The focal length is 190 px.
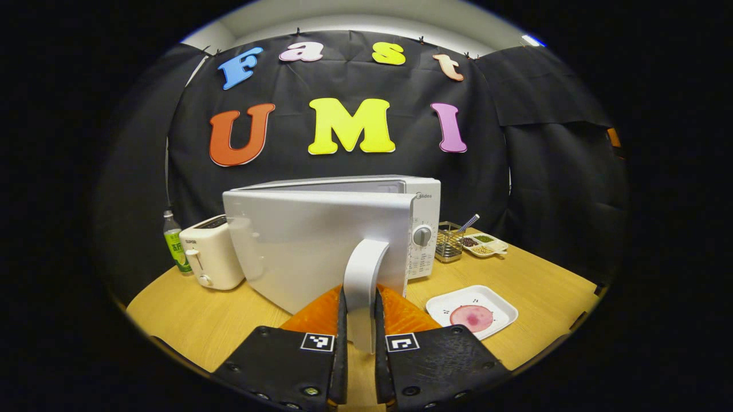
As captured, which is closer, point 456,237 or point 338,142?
point 456,237

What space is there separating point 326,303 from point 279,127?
2.379ft

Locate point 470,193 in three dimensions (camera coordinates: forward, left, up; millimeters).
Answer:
(767, -504, 80)

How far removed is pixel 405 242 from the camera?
0.12 m

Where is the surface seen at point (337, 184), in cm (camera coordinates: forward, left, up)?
(28.8, 4.4, 4.4)

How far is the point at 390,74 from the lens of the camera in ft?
2.13

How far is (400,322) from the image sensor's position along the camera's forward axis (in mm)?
83

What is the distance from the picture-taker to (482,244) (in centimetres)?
47.6

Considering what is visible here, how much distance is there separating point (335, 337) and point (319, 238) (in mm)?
95

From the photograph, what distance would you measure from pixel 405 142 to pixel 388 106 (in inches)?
7.96

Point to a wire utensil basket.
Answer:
(449,241)

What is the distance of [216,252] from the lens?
0.27m

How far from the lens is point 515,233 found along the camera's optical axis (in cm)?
77.7

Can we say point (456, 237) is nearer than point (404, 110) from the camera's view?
Yes

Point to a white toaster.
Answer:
[211, 259]

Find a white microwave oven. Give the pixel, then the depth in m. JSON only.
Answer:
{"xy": [421, 200], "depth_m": 0.298}

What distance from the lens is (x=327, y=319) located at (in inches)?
3.45

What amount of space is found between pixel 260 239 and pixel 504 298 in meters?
0.46

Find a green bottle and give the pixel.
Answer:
(174,243)

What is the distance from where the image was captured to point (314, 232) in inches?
5.94

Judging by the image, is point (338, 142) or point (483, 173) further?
point (483, 173)
